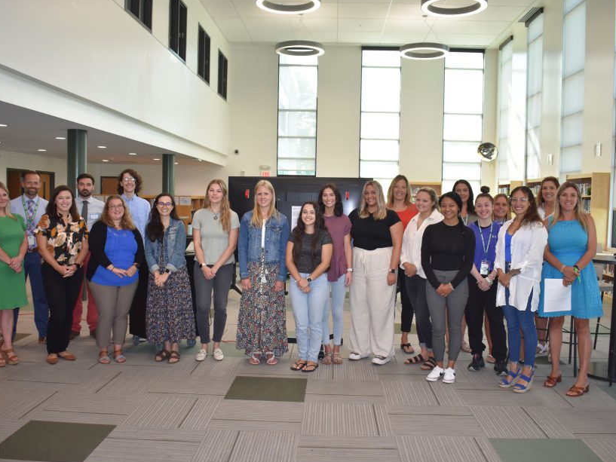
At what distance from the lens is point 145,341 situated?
546 cm

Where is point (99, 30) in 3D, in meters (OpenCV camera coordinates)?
(-2.61, -2.51, 6.88)

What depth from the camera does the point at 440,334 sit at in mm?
4237

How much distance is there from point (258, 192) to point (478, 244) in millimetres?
1867

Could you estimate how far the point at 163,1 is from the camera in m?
9.61

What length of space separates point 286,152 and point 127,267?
38.4 ft

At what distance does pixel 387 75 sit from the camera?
51.5 feet

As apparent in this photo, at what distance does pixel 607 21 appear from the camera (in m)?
9.09

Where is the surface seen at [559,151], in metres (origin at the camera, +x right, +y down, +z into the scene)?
(5.12, -1.62, 11.16)

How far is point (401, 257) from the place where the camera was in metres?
4.69

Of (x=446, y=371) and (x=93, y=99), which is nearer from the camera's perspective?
(x=446, y=371)

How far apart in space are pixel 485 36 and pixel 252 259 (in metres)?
12.4

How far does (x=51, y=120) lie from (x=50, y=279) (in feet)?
9.27

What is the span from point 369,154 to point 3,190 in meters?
12.2

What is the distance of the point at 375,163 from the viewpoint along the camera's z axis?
15772 mm

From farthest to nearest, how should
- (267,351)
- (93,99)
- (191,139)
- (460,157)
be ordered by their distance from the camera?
(460,157) > (191,139) > (93,99) > (267,351)

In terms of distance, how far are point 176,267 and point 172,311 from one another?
0.38 m

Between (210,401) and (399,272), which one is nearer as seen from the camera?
(210,401)

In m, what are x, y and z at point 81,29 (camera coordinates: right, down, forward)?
(-2.64, -2.35, 6.40)

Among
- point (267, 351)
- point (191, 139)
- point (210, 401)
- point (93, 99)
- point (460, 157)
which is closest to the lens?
point (210, 401)

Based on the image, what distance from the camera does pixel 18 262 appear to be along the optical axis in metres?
4.41

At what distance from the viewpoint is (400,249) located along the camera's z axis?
4589 mm

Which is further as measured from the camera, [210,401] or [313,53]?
[313,53]
